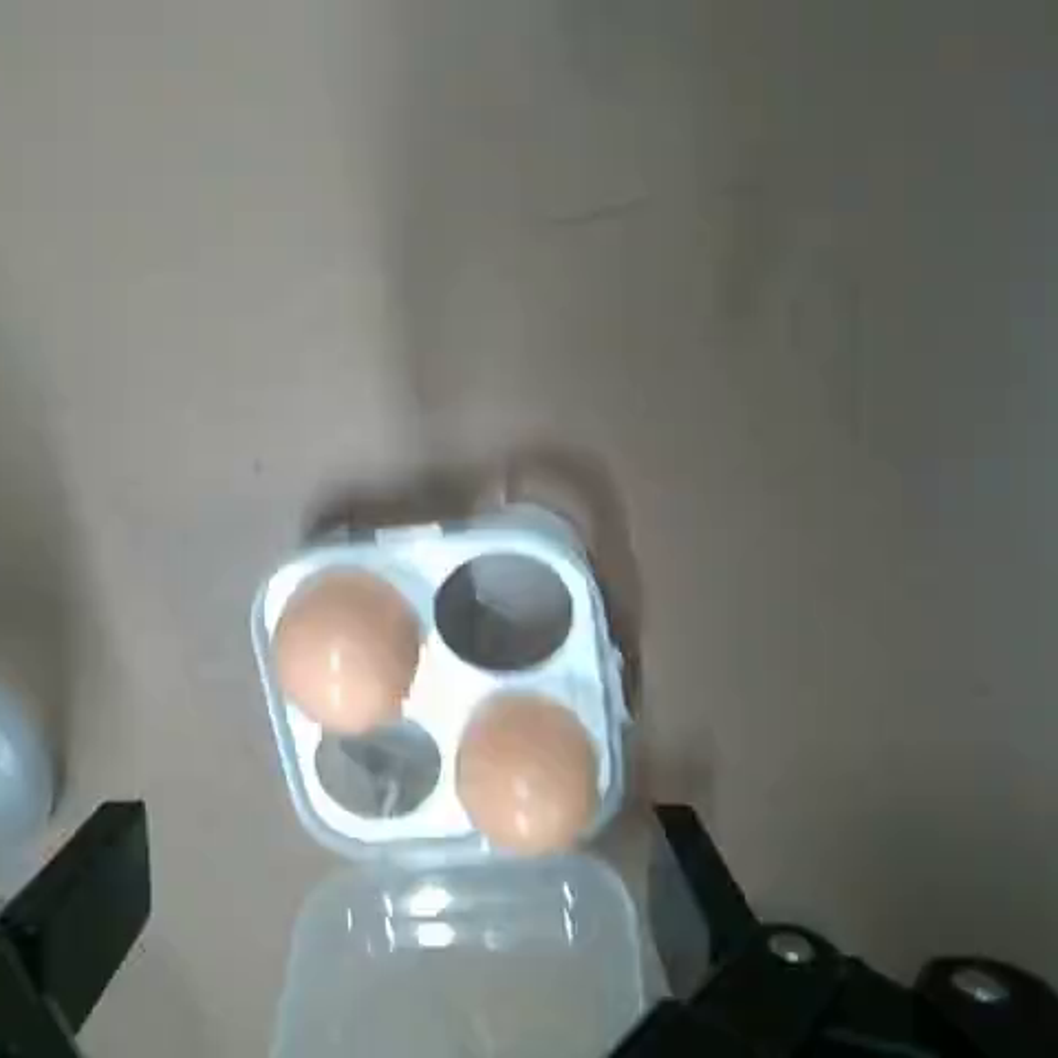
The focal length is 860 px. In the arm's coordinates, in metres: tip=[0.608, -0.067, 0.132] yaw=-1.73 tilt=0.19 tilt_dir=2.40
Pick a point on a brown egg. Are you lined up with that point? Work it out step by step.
Brown egg: pixel (525, 770)
Going straight down, the gripper lands at: (466, 603)
Gap right in the image ≈ 0.019 m
Gap up in the image ≈ -0.036 m
Image right, in the arm's axes = (cos(yaw), sin(yaw)) = (cos(-1.73), sin(-1.73)) = (-0.159, -0.987)
Image up, in the arm's axes = (-sin(yaw), cos(yaw)) = (0.987, -0.159)
Move = gap right * image right + gap up * image up = 0.019 * (-0.159, -0.987) + (-0.036) * (0.987, -0.159) = (-0.039, -0.013) m
Target = tip + move = (0.608, -0.067) + (-0.039, -0.013) = (0.569, -0.080) m
Distance to move = sqrt((-0.039)^2 + (-0.013)^2) = 0.041 m
Lined up (within 0.02 m)? 0.041 >= 0.02, so no
